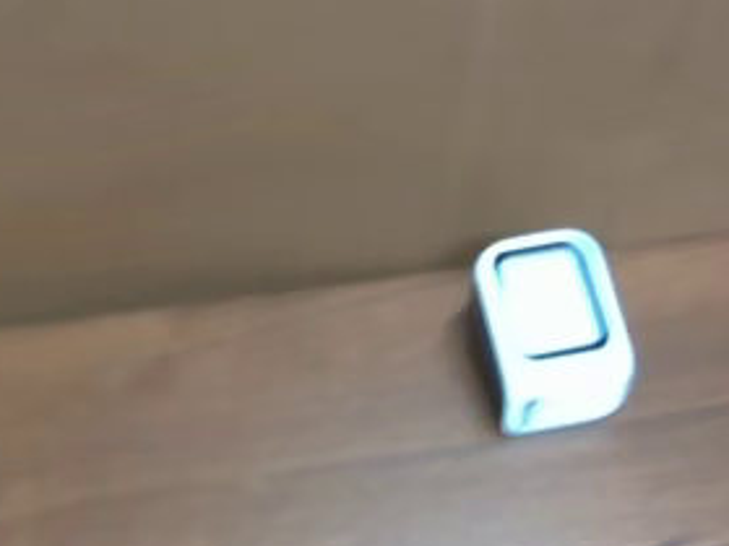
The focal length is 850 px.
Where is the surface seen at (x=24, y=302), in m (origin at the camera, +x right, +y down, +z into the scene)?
(-0.293, 0.025, 0.699)

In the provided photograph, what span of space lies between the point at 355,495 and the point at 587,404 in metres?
0.18

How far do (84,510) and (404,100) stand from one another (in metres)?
0.37

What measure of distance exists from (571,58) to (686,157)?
0.509 feet

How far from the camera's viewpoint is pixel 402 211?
68.7 centimetres

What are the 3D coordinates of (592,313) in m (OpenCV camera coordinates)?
(0.158, 0.030, 0.621)

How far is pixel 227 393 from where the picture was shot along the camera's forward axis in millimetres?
652

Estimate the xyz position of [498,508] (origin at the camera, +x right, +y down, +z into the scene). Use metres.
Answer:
(0.093, 0.166, 0.599)

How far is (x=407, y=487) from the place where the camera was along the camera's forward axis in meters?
0.61

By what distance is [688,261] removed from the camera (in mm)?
750

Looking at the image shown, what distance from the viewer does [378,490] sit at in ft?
1.98

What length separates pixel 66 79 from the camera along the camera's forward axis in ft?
1.77

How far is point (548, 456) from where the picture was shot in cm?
62.7

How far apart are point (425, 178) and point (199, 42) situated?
0.685 ft

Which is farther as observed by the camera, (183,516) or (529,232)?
(529,232)

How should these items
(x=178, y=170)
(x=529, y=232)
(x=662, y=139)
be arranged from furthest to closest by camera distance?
1. (x=529, y=232)
2. (x=662, y=139)
3. (x=178, y=170)

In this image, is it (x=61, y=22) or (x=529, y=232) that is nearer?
(x=61, y=22)

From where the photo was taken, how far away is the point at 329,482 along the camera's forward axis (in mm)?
607

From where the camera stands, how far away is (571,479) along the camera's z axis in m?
0.62

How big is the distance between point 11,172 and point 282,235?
21.4cm

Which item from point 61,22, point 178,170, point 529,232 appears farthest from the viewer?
point 529,232

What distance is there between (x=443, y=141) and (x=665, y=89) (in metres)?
0.16
